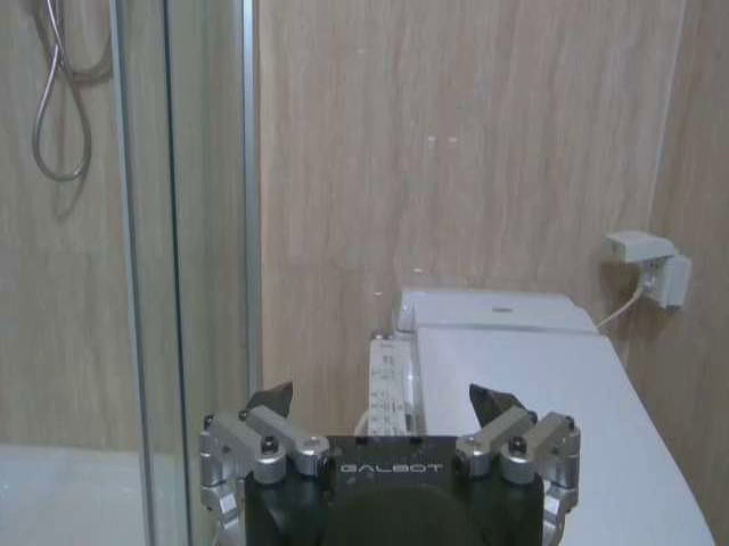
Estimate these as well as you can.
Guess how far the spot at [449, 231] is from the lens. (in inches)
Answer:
Estimated at 39.2 in.
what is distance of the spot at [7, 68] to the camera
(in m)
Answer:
The depth is 0.928 m.
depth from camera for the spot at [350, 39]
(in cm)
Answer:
It's roughly 92.8 cm from the lens.
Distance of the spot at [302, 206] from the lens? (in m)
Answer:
Maybe 0.984 m.
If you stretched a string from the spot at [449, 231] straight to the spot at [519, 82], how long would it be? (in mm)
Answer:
Just about 331 mm.
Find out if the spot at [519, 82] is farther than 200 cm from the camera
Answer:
nope
